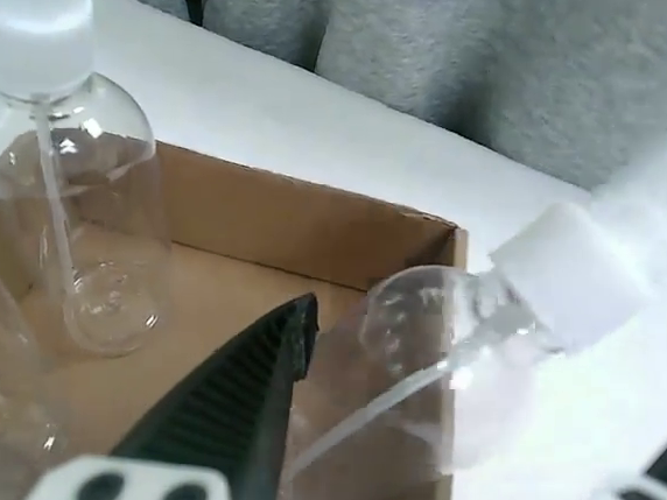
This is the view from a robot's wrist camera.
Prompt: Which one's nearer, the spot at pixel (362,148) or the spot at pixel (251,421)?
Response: the spot at pixel (251,421)

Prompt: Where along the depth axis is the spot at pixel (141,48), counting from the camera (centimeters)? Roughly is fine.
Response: It's 32 cm away.

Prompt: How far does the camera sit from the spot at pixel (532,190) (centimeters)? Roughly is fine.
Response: 31 cm.

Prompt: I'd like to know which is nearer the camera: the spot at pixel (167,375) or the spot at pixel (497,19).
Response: The spot at pixel (167,375) is nearer the lens.

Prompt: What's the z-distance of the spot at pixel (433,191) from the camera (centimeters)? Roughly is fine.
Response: Around 29 cm.

